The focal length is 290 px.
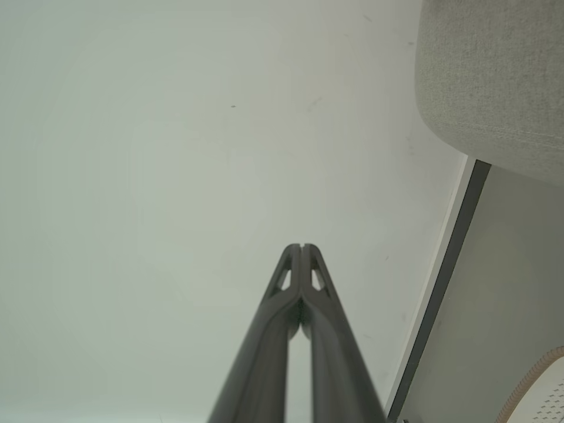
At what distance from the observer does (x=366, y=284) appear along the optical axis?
740 millimetres

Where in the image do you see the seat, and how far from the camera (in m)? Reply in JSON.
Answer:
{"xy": [553, 94], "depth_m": 0.162}

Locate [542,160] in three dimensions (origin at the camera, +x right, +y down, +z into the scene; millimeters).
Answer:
(194, -39, 197)

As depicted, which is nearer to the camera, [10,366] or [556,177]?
[556,177]

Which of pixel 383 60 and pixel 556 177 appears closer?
pixel 556 177

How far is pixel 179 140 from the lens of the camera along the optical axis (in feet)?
2.069

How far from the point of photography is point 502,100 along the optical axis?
8.16 inches

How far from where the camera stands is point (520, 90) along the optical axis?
187 mm

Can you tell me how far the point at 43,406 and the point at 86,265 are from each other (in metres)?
0.598

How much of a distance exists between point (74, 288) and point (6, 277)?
17.4 centimetres

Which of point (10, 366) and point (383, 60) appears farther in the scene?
point (10, 366)

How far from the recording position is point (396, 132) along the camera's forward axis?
2.016ft

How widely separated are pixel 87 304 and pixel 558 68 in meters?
0.977

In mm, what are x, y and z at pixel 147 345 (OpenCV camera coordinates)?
(-389, 384, 817)

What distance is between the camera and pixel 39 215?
2.268ft

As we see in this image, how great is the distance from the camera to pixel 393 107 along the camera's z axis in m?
0.599

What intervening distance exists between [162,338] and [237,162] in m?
0.552

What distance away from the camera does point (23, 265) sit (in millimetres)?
734
